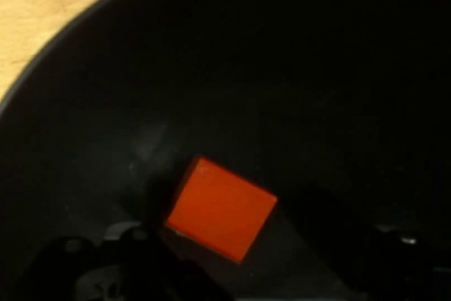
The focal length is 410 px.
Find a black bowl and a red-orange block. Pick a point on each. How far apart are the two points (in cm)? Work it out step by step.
Black bowl: at (330, 80), depth ≈ 14.3 cm
Red-orange block: at (223, 205), depth ≈ 13.9 cm
Gap in the image plane ≈ 5.7 cm
Depth gap = 14.3 − 13.9 = 0.4 cm
Total distance = √(gap in the image plane² + depth gap²) = √(5.7² + 0.4²) = 5.7 cm
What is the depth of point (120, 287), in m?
0.117
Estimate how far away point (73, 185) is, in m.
0.141
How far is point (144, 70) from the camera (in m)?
0.129
